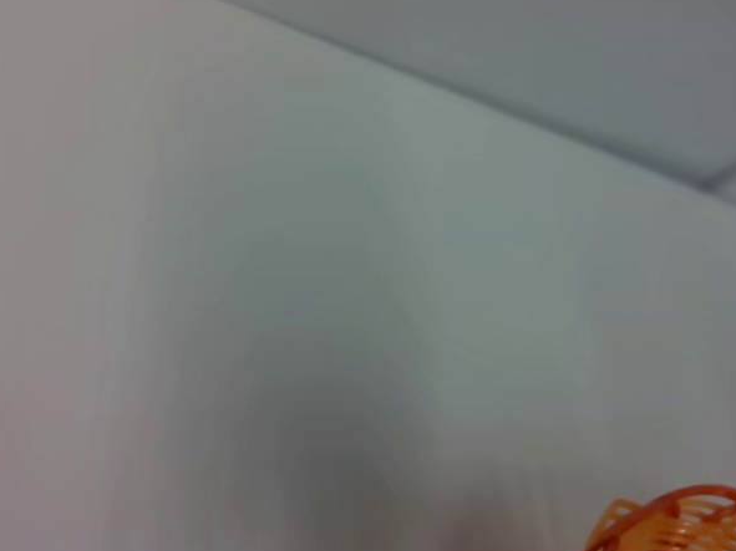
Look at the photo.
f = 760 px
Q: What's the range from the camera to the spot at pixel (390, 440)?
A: 26.4 cm, roughly.
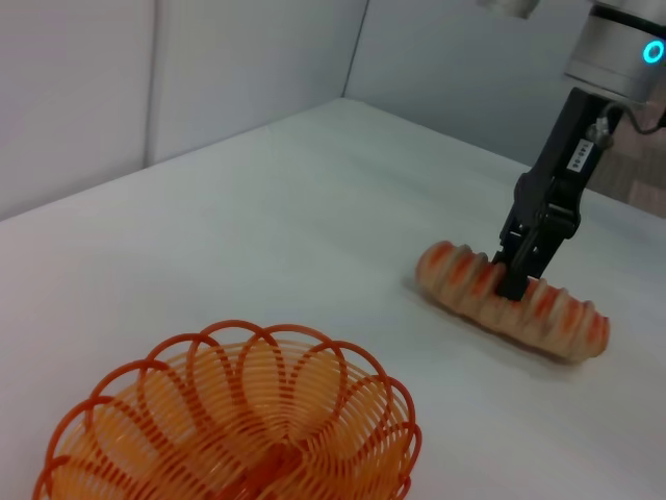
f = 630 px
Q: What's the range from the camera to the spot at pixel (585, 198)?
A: 75.2 cm, roughly.
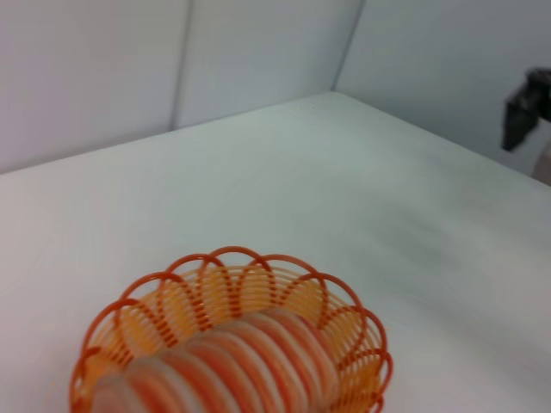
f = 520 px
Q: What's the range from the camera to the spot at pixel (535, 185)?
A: 73.3 cm, roughly.
